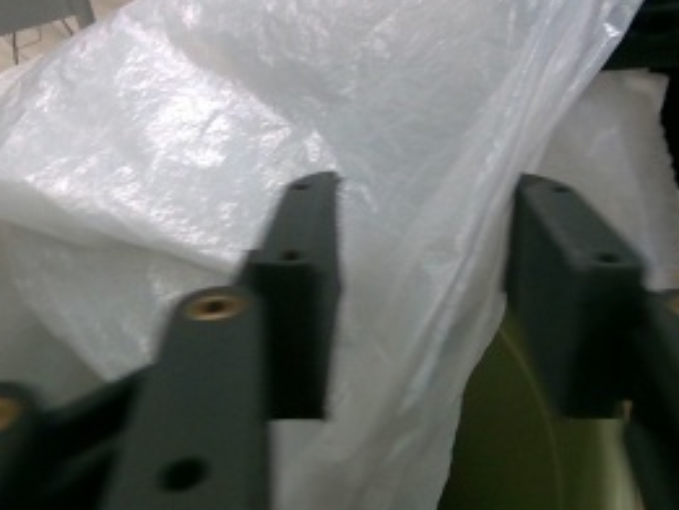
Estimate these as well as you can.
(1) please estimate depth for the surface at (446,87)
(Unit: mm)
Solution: 113mm
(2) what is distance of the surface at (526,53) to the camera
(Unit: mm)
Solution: 105mm
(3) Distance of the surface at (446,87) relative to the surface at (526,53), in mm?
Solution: 17mm
